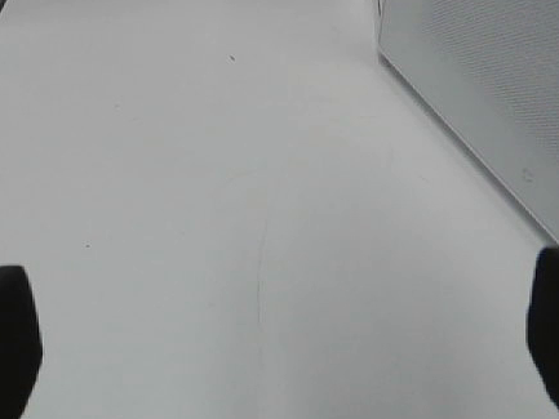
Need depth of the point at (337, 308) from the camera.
39.4 centimetres
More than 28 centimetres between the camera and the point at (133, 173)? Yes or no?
Yes
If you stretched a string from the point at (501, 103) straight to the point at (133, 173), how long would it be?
26.0 centimetres
